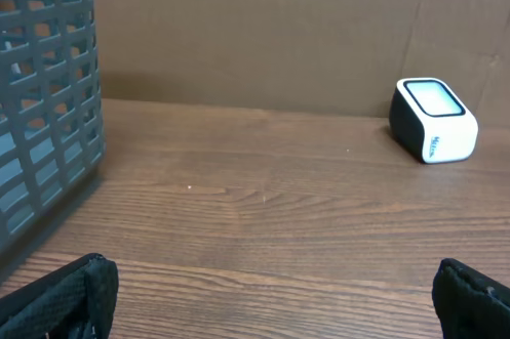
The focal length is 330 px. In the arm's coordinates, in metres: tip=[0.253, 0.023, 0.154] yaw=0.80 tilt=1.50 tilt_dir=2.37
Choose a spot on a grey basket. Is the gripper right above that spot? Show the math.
Grey basket: at (23, 143)
Where the gripper would land: below the picture
Offset right in the picture ≈ -0.191 m
Offset up in the picture ≈ 0.160 m
Picture right, in the arm's axes = (cos(yaw), sin(yaw)) = (cos(0.80), sin(0.80)) = (0.697, 0.717)
Picture up, in the arm's axes = (-sin(yaw), cos(yaw)) = (-0.717, 0.697)
Move = offset right · picture right + offset up · picture up = -0.191 · (0.697, 0.717) + 0.160 · (-0.717, 0.697) = (-0.248, -0.025) m
Goal = tip + move = (0.253, 0.023) + (-0.248, -0.025) = (0.005, -0.002) m
Distance to move = √((-0.248)² + (-0.025)²) = 0.249 m
Lined up (within 0.02 m)? 0.249 ≥ 0.02, so no
